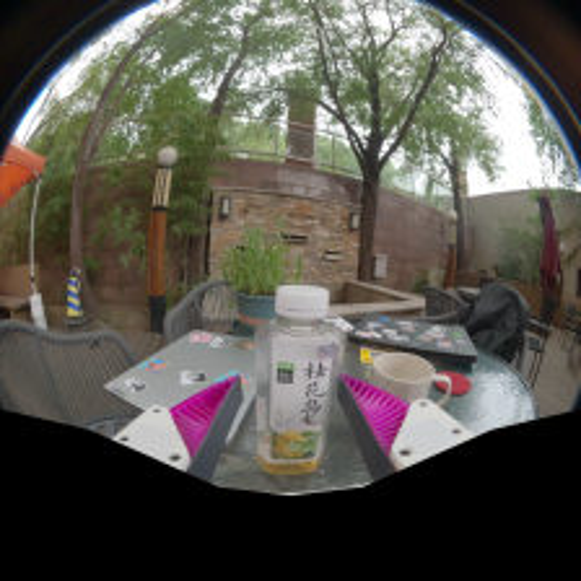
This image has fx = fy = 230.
The spot at pixel (434,234) is at a depth of 4.5 metres.
In the depth comparison of the spot at pixel (312,208) and the spot at pixel (408,190), the closer one is the spot at pixel (312,208).
The spot at pixel (271,175) is more remote from the camera than the spot at pixel (136,395) by 2.8 metres.
The distance from the spot at pixel (328,372) to the spot at pixel (271,175) is 3.4 metres.
